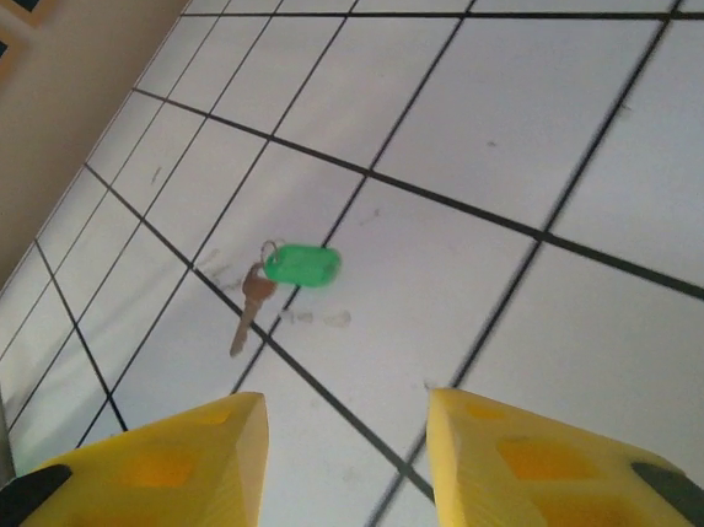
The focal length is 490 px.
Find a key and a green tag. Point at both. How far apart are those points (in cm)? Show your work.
Key: pixel (258, 288), depth ≈ 26.8 cm
Green tag: pixel (305, 265), depth ≈ 24.8 cm
Gap across the image ≈ 3.0 cm
Depth gap = 26.8 - 24.8 = 2.0 cm
Straight-line distance = √(gap across the image² + depth gap²) = √(3.0² + 2.0²) = 3.6 cm
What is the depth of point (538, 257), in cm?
17.9
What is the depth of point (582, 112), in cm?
19.3
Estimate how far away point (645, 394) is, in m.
0.14
